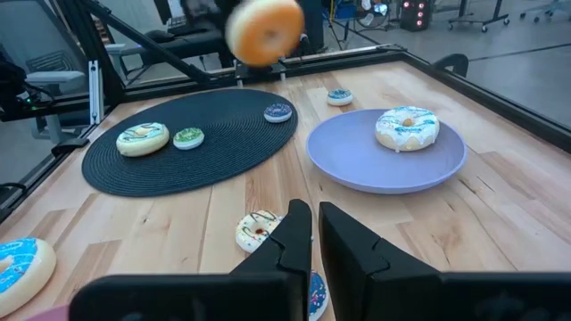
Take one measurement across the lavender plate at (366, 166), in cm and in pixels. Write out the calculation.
Physical size ≈ 18.5 cm
Edge pixels: (309, 136), (458, 169)
Size in the image = sqrt((458 - 309)^2 + (169 - 136)^2) = 153 px
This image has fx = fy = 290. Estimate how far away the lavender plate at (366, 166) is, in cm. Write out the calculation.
Depth = focal length * physical size / size in the image = 290 * 18.5 / 153 = 35.1 cm
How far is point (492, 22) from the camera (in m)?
3.729
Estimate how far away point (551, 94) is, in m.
2.066
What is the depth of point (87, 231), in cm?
33.5
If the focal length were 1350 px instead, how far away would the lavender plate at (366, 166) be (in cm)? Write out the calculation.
Depth = focal length * physical size / size in the image = 1350 * 18.5 / 153 = 163.2 cm
